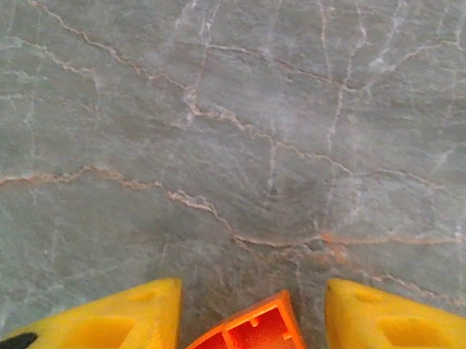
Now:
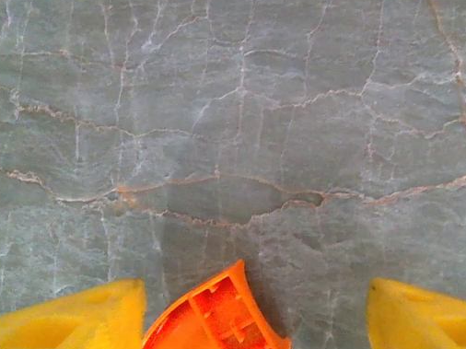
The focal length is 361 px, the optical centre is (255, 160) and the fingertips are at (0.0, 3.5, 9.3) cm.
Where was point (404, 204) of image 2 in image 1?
out of view
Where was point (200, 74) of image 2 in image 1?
[444, 110]
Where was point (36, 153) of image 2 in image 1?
[212, 173]
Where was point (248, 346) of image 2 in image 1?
out of view
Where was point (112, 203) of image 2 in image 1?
[314, 254]
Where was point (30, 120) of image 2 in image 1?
[209, 129]
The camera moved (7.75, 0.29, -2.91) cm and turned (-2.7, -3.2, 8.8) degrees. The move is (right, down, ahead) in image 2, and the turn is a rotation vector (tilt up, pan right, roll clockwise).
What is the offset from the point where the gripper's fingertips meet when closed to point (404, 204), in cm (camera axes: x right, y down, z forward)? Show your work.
Match in image 1: out of view, so can't triangulate
Estimated depth ≈ 11.5 cm
Right of the camera = (x − centre x) × depth ÷ focal length = (404 − 255) × 11.5 ÷ 361 = 4.7 cm
Down from the camera = (y − centre y) × depth ÷ focal length = (204 − 160) × 11.5 ÷ 361 = 1.4 cm
From the fingertips = (right, down, depth) − fingertips = (4.7, 1.4, 11.5) − (0.0, 3.5, 9.3) = (4.7, -2.1, 2.2) cm
Between the fingers? no
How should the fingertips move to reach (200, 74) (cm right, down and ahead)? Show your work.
Match in image 1: (444, 110)
Lens distortion: small
With the camera's turn undone = (444, 110) rotated by (2.7, 3.2, -8.8) degrees = (461, 60)
Shift in x = 461 − 200 = 261 px
Pixels from centre = 461 − 255 = 206 px
Depth = (focal length × move right − pixels from centre × move ahead) ÷ shift = (361 × 7.75 − 206 × (-2.91)) ÷ 261 = (2797.75 − (-599.46)) ÷ 261 = 3397.21 ÷ 261 = 13.0 cm
Right of the camera = (x − centre x) × depth ÷ focal length = (200 − 255) × 13.0 ÷ 361 = -2.0 cm
Down from the camera = (y − centre y) × depth ÷ focal length = (74 − 160) × 13.0 ÷ 361 = -3.1 cm
From the fingertips = (right, down, depth) − fingertips = (-2.0, -3.1, 13.0) − (0.0, 3.5, 9.3) = (-2.0, -6.6, 3.7) cm
Between the fingers? no
